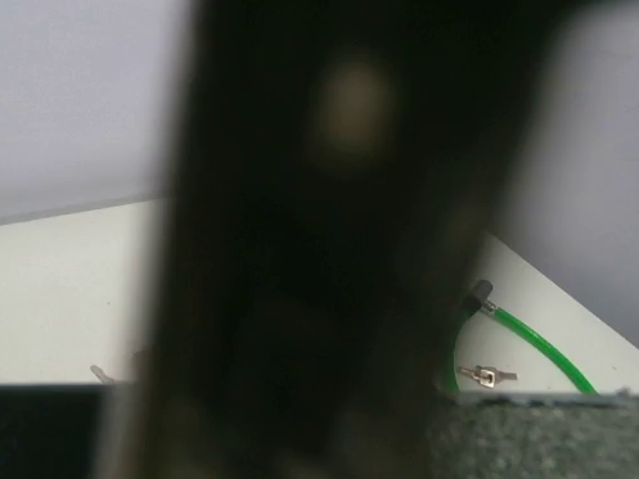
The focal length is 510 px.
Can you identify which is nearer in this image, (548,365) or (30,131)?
(30,131)

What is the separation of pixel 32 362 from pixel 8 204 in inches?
8.96

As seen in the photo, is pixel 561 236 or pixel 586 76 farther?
pixel 561 236

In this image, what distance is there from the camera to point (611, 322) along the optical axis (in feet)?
2.40

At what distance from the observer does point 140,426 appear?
42mm

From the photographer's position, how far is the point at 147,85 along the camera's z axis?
1.875ft

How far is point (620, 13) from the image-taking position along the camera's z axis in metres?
0.65

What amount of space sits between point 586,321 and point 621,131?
252mm

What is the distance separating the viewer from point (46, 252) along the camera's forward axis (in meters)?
0.52

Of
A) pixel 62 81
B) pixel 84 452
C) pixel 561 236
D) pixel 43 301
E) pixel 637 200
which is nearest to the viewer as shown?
pixel 84 452

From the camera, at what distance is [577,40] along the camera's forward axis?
695 millimetres

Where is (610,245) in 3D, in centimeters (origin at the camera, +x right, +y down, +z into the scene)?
(39.8, 0.9, 71.4)

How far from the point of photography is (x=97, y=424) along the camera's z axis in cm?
3.4

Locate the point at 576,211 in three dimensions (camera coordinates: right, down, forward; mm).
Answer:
(365, -40, 739)

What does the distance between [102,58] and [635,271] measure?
71.7 cm

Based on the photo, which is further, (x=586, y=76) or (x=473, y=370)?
(x=586, y=76)

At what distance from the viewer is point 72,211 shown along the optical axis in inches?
24.04

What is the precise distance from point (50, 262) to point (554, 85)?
0.69 m

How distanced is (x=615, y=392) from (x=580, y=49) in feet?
1.45

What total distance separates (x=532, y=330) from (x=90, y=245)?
532 mm

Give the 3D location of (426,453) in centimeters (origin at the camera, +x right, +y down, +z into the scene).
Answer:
(0.8, 1.6, 3.8)

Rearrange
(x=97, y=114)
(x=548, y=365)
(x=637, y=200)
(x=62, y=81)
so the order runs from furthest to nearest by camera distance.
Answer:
(x=637, y=200) → (x=548, y=365) → (x=97, y=114) → (x=62, y=81)

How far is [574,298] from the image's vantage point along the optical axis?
76.5cm
